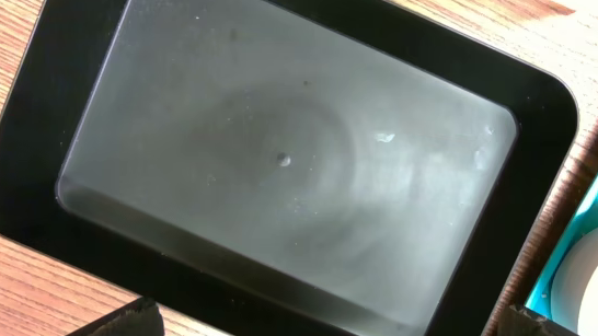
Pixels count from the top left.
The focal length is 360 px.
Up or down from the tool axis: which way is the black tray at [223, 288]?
Down
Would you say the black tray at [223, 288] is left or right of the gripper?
Left
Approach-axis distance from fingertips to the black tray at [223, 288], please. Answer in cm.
10.1 cm
